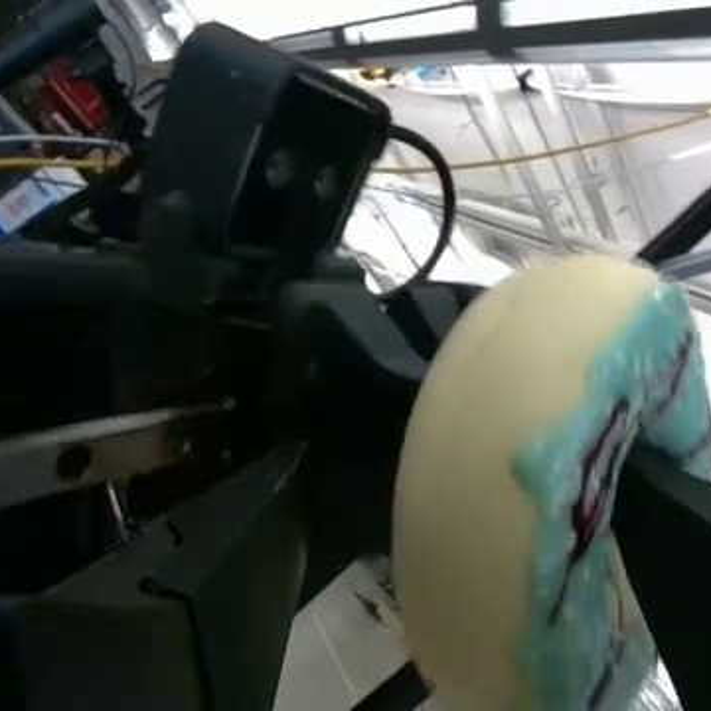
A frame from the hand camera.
I need to point straight at the donut at (565, 376). How much left/right, how much up/down, in inches? Answer in JSON. Positive means left and down. Answer: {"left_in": -0.4, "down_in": -1.0}
Compute the depth of the donut at (565, 376) in camera coordinates. Report lengths in inches. Answer in JSON. Answer: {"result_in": 3.3}
